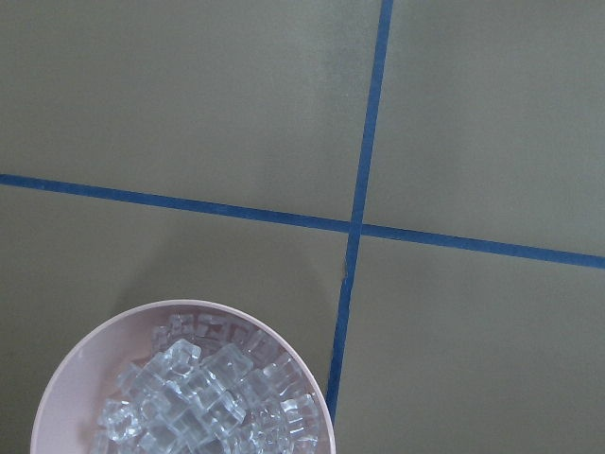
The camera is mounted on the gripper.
The estimated depth of point (20, 19) from the camera is 421 mm.
The camera's distance to point (103, 235) comes out to 397 mm.
The camera is separated from point (13, 289) by 397 mm.
The vector from point (103, 235) to point (245, 272) has a length of 135 mm.
In this image, the depth of point (23, 427) is roughly 386 mm.
From where the picture was taken, point (245, 272) is about 387 mm away.
The distance between the lens and point (566, 234) is 376 mm.
Along the camera's viewing axis, point (44, 60) is 416 mm out.
